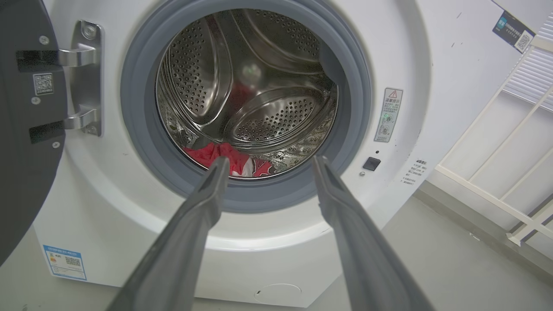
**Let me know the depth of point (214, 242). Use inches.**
Close to 15.8 inches.

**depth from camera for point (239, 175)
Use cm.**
47.5 centimetres.

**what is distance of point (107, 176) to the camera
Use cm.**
It's roughly 32.4 centimetres from the lens.

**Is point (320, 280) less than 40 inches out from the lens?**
Yes.

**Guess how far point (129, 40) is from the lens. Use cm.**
23.8 centimetres from the camera.

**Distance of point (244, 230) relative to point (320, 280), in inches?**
Somewhere around 9.5 inches.

